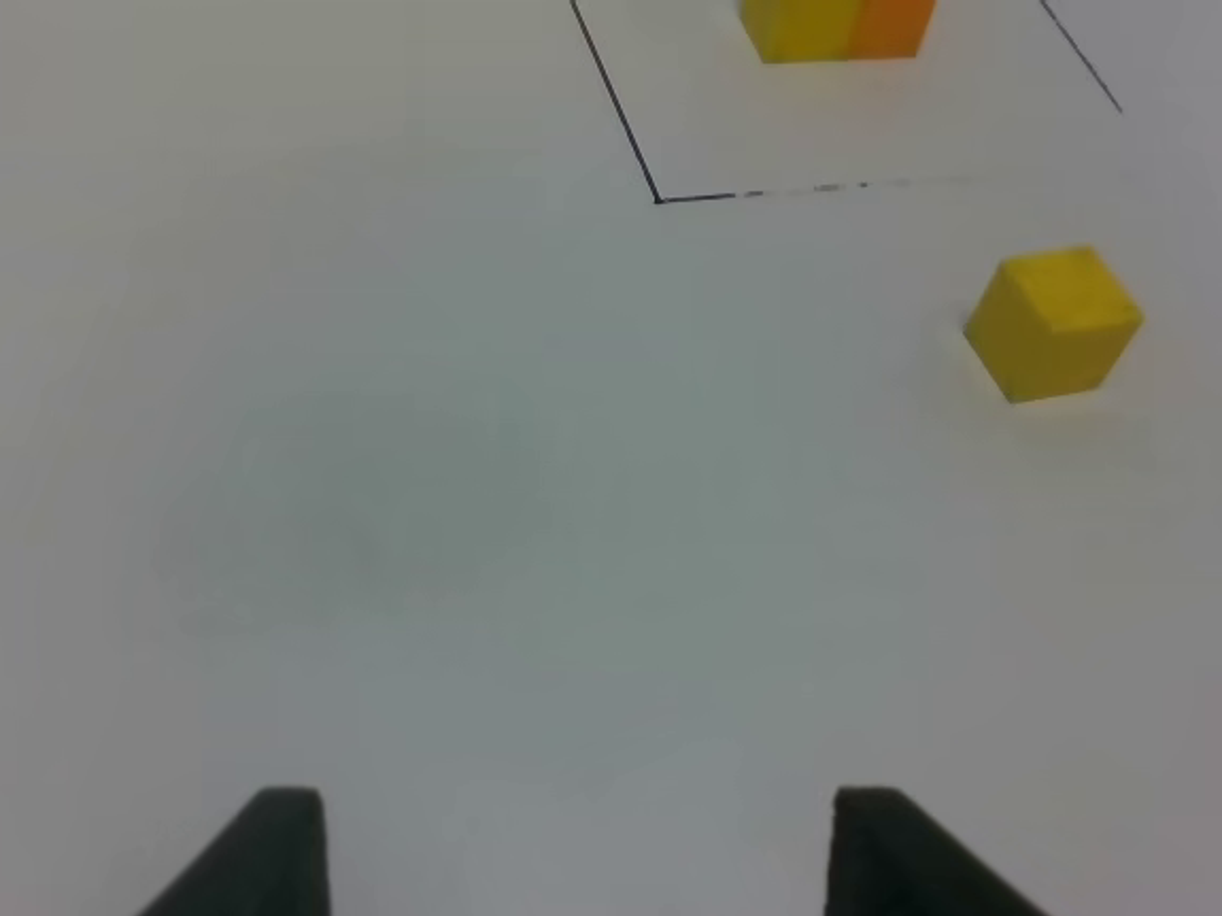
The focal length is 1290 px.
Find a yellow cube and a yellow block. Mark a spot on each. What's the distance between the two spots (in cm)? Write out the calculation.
Yellow cube: at (1055, 319), depth ≈ 45.8 cm
Yellow block: at (789, 30), depth ≈ 59.4 cm
Difference across the image ≈ 16.5 cm
Depth difference = 59.4 − 45.8 = 13.6 cm
Total distance = √(difference across the image² + depth difference²) = √(16.5² + 13.6²) = 21.4 cm
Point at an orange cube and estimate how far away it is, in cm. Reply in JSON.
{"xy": [889, 37], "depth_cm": 60.2}
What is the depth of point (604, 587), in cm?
42.4
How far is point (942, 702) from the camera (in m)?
0.41
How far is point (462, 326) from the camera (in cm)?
49.1
